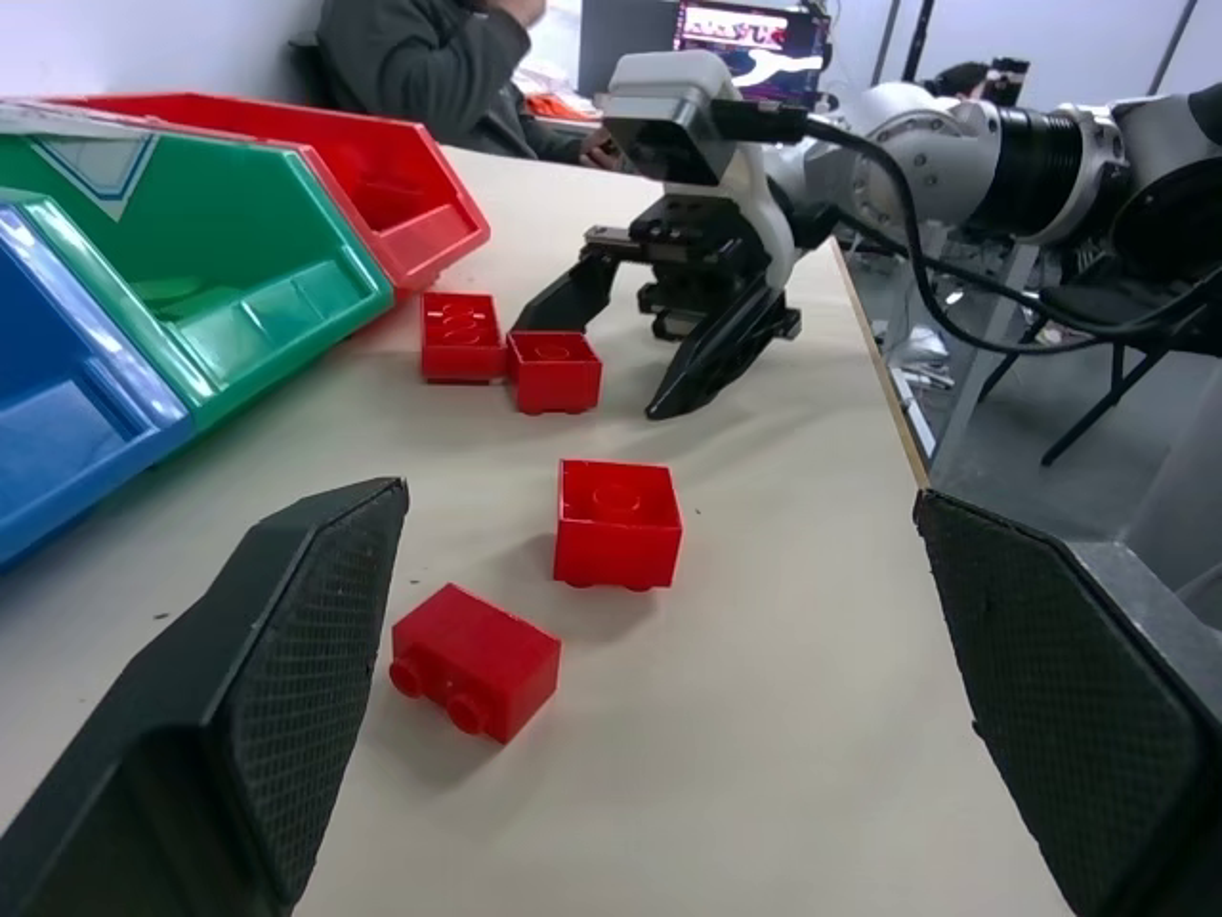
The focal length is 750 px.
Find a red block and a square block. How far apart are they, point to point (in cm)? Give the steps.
Red block: at (468, 658), depth ≈ 15.8 cm
Square block: at (554, 363), depth ≈ 28.2 cm
Gap in the image plane ≈ 7.8 cm
Depth gap = 28.2 - 15.8 = 12.4 cm
Total distance = √(gap in the image plane² + depth gap²) = √(7.8² + 12.4²) = 14.6 cm
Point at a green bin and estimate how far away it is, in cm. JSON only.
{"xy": [235, 325], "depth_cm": 23.4}
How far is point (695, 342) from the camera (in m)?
0.28
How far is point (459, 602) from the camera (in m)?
0.17
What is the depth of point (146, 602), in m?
0.18
